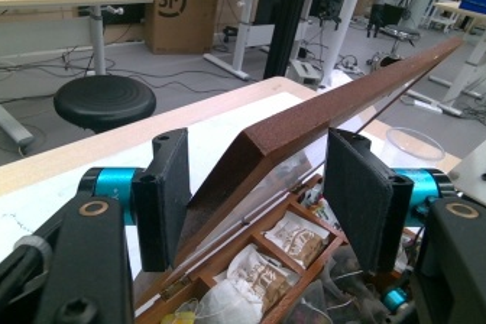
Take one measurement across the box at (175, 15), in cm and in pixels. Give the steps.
True size ≈ 55.4 cm
Opposite edges: (145, 15), (214, 15)
Apparent size = 214 - 145 = 69 px
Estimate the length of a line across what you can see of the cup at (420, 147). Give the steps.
True size ≈ 6.8 cm
Opposite edges: (384, 147), (441, 147)
Apparent size = 441 - 384 = 57 px
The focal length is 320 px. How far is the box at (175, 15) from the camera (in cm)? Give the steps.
Depth = focal length * true size / apparent size = 320 * 55.4 / 69 = 256.9 cm
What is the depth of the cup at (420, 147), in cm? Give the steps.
Depth = focal length * true size / apparent size = 320 * 6.8 / 57 = 38.2 cm
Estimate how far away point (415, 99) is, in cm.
248.2
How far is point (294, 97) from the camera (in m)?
0.673
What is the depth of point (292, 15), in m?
1.404
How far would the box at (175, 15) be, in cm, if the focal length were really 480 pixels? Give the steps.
Depth = focal length * true size / apparent size = 480 * 55.4 / 69 = 385.4 cm
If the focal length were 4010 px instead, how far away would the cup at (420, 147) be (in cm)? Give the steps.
Depth = focal length * true size / apparent size = 4010 * 6.8 / 57 = 478.4 cm
